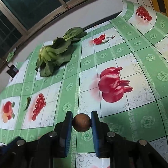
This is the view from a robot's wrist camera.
How far are the tablecloth at (147,105) and the small round brown fruit at (81,122) from each other (millimetres)? 104
Depth reading at the tablecloth at (147,105) (millimetres)? 138
Distance, the spot at pixel (35,35) to the spot at pixel (77,152) (millimetres)? 1263
Now determine: the spot at pixel (75,12) or the small round brown fruit at (81,122), which is farther from the camera? spot at pixel (75,12)
how far is the spot at pixel (75,12) from the spot at pixel (30,43) in real life
Report lengths in millimetres. 640
What is the distance between the camera and the spot at pixel (50,117) (millimetres)? 225
